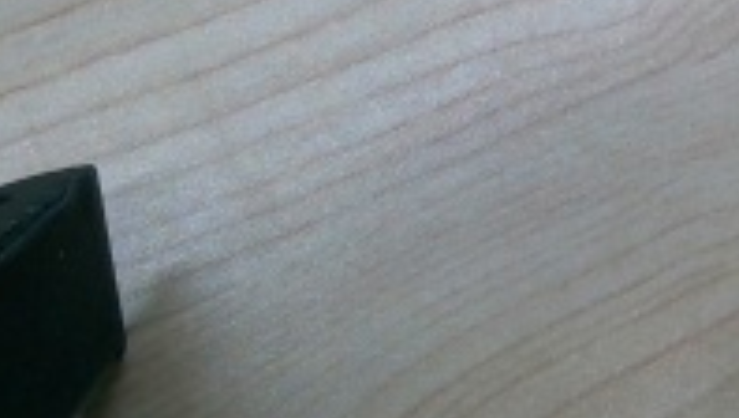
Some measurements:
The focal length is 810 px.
For this image, determine the depth of the spot at (102,136). 10.9 cm.
Looking at this photo, what's the depth of the spot at (576,207)? 10.1 cm.
What's the depth of the spot at (244,356) in this frame? 9.8 cm.
